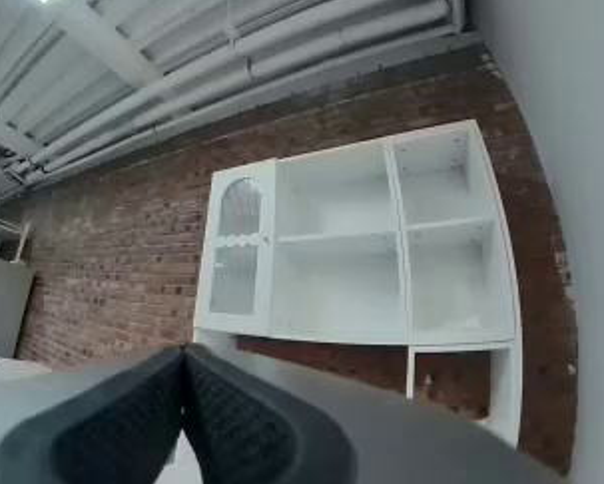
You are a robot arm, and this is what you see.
<question>how much further is the spot at (40, 283) than the spot at (286, 32) from the cam</question>
<answer>~0.79 m.</answer>
<question>What distance separates the spot at (150, 174) from the camera?</question>
<answer>~1.89 m.</answer>
<question>How far is it from the spot at (427, 353) over to the spot at (40, 283)?</question>
<answer>~2.80 m.</answer>
<question>Which has the lower depth value, the spot at (192, 471) or the spot at (361, 32)?</question>
<answer>The spot at (192, 471).</answer>
